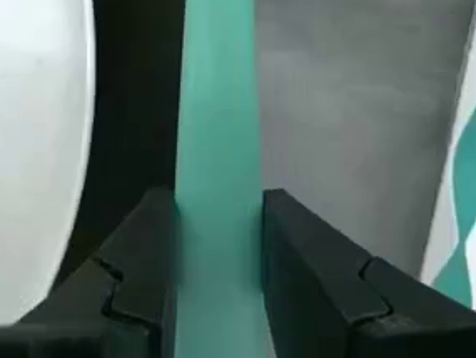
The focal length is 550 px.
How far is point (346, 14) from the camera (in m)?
0.136
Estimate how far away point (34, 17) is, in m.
0.152
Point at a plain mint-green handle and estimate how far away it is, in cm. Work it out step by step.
Pixel: (222, 343)
Edge pixels: (176, 172), (259, 172)
Span in pixels = 259 − 176 = 83 px
True span ≈ 1.5 cm
Depth = focal length × true span / span in pixels = 550 × 1.5 / 83 = 9.9 cm
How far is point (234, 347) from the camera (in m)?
0.098
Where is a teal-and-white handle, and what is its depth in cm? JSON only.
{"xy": [453, 265], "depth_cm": 12.9}
